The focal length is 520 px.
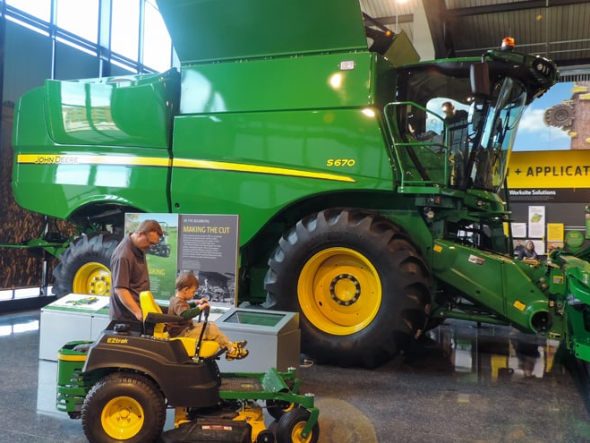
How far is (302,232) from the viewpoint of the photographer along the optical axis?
4773 millimetres

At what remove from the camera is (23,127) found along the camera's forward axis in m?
6.06

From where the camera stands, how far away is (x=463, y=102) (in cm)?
510

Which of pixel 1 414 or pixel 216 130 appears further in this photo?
pixel 216 130

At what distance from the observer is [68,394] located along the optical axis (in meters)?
2.85

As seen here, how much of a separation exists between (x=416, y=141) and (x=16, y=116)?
4.59 m

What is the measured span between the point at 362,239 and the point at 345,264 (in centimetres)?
44

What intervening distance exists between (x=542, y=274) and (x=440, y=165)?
1349 mm

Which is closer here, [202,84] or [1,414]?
[1,414]

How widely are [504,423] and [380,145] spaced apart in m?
2.49

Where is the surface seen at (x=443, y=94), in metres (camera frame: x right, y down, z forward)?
(1.47, -1.25, 5.15)

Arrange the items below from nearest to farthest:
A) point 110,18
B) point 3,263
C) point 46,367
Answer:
point 46,367, point 3,263, point 110,18

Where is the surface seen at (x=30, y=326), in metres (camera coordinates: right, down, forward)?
(-3.22, 1.28, 6.35)

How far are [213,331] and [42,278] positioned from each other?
240 inches

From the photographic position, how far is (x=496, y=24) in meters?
13.2

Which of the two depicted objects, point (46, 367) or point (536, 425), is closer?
point (536, 425)

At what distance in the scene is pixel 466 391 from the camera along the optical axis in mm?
4014

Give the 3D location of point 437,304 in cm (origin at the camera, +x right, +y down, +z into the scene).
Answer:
(139, 81, 510)

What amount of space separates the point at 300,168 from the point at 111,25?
6260 mm

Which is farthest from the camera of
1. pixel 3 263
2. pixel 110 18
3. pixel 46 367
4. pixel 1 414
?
pixel 110 18

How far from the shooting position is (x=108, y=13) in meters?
9.21

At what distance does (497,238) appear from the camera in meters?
6.28

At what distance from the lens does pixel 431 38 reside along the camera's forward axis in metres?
12.5
